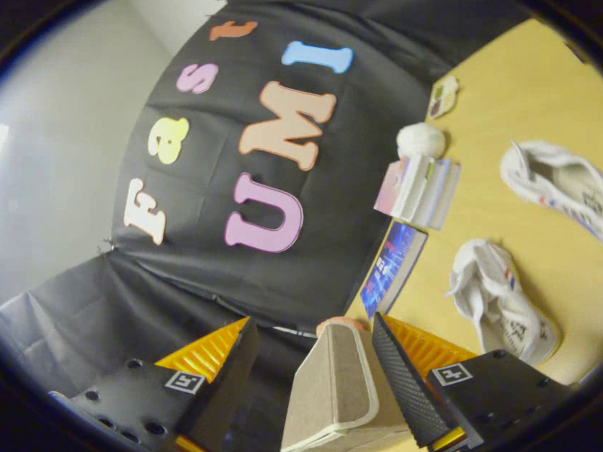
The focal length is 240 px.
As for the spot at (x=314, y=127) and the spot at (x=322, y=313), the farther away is the spot at (x=322, y=313).
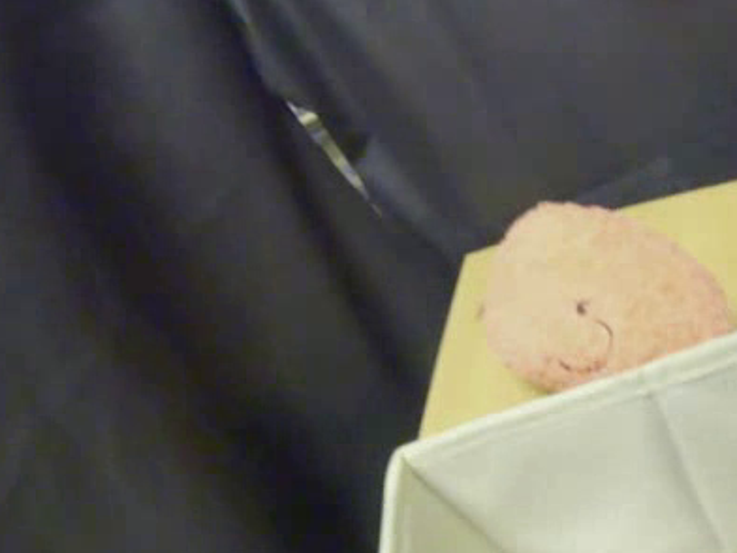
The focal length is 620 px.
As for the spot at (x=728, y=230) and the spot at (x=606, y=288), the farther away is the spot at (x=728, y=230).
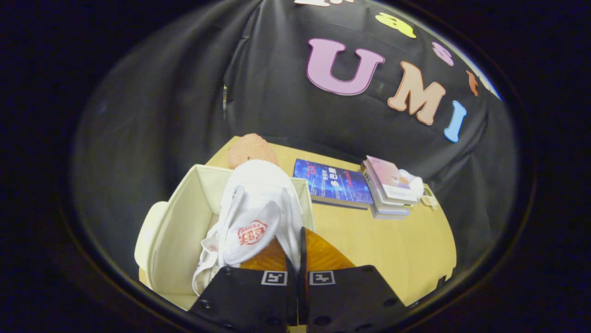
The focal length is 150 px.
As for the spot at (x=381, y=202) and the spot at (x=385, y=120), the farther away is the spot at (x=385, y=120).
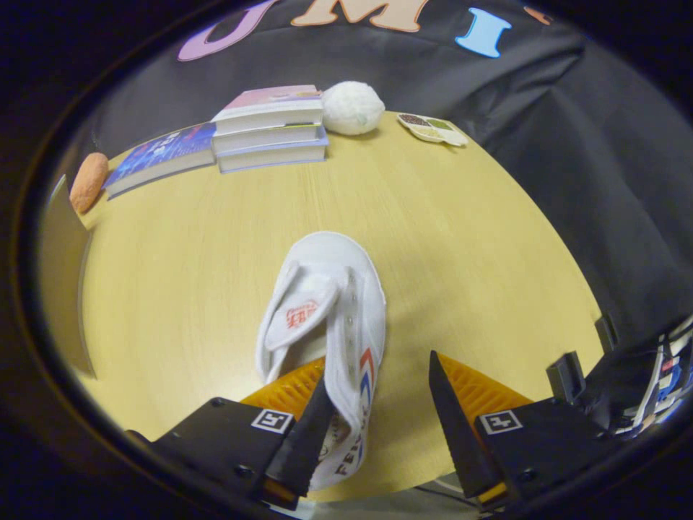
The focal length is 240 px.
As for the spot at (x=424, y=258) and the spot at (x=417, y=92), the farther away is the spot at (x=417, y=92).
